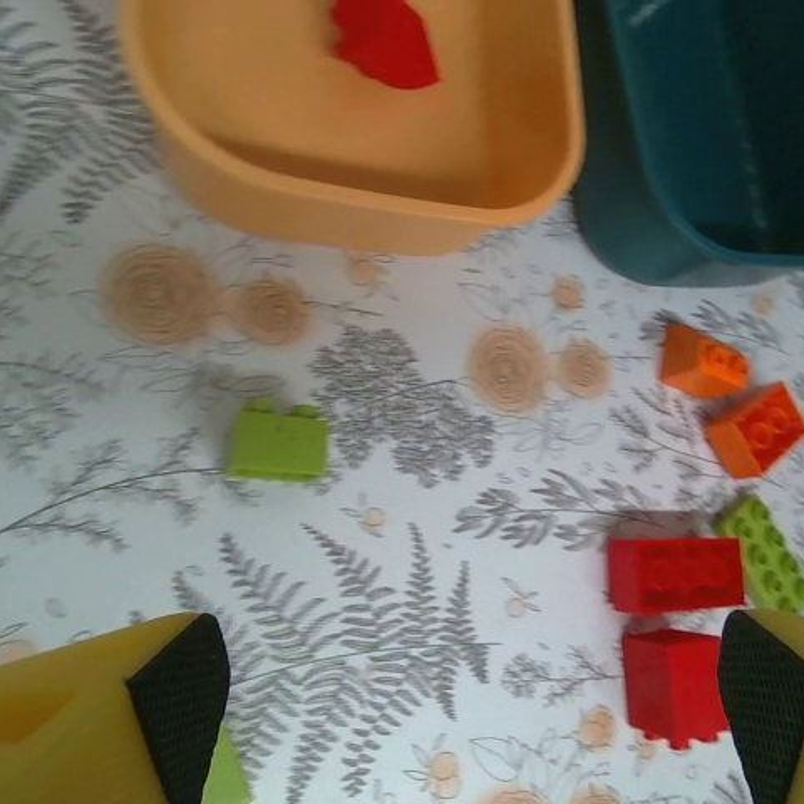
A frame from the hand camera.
Operator: The orange lego at x=700, y=367 should sit in the middle of the final image. Adding canvas is not allowed, only trimming: which side, right or left?
1: left
2: right
Robot: 1: left
Operator: Poking the orange lego at x=700, y=367 so it moves toward the image's vertical centre line: right or left side?
1: right
2: left
Robot: 1: right
